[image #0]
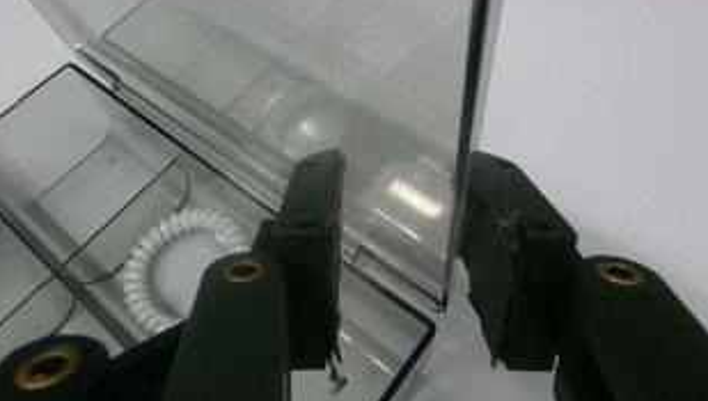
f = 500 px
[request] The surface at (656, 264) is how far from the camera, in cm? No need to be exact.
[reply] Approximately 18 centimeters.
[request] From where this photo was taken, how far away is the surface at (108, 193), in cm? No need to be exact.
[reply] 22 centimeters.
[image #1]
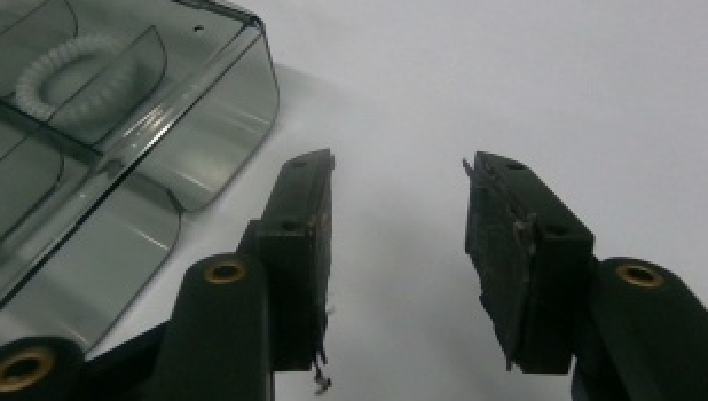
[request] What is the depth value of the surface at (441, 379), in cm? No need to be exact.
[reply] The depth is 15 centimeters.
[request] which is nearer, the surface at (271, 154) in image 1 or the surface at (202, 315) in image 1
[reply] The surface at (202, 315) in image 1, it seems.
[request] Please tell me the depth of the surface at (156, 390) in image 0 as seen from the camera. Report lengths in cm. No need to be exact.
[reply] That's 7 centimeters.
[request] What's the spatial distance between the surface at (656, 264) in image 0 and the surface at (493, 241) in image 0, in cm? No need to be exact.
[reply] Just about 14 centimeters.
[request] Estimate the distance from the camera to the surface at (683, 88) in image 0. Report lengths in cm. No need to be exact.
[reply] Roughly 22 centimeters.
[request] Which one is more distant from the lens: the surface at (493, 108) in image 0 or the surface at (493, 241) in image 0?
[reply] The surface at (493, 108) in image 0, by depth.
